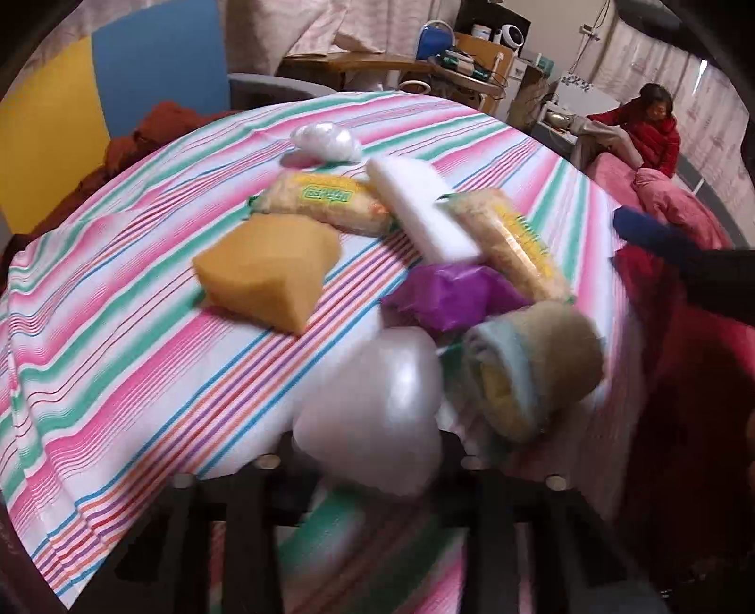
Locate the rolled towel and estimate the distance from the camera (metres).
(528, 373), 0.10 meters
Where in the image can you see the white foam block?
(424, 212)
Find the purple packet and give the pixel.
(448, 293)
